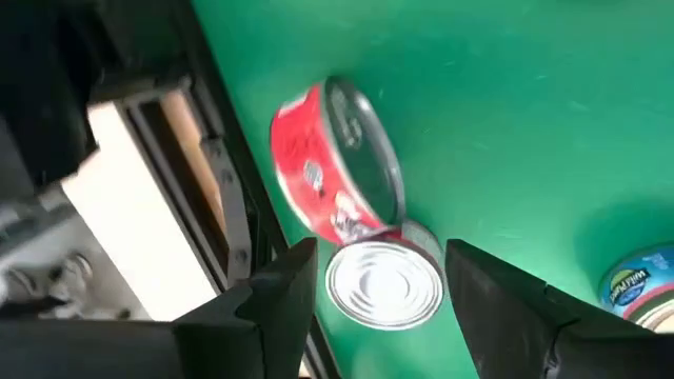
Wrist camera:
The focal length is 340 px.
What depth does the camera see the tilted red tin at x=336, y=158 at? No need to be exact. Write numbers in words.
fifteen centimetres
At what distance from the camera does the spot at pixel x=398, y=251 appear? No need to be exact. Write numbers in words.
twenty-three centimetres
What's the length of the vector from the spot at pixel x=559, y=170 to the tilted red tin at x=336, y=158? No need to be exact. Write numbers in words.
fifteen centimetres
